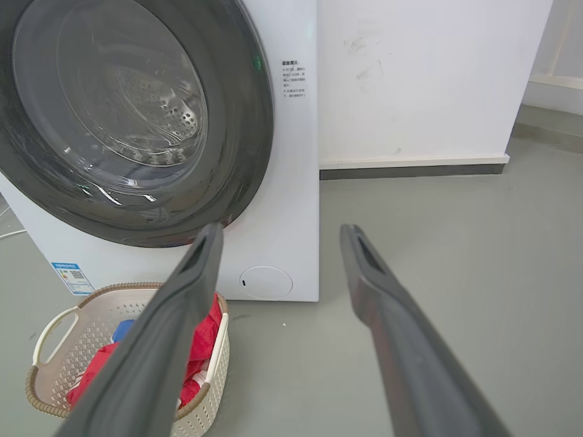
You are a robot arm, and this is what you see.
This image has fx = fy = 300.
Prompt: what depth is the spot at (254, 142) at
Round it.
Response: 16 inches

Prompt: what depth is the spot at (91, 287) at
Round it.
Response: 27 inches

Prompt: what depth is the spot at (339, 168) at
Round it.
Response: 44 inches

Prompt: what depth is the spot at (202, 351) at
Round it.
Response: 21 inches

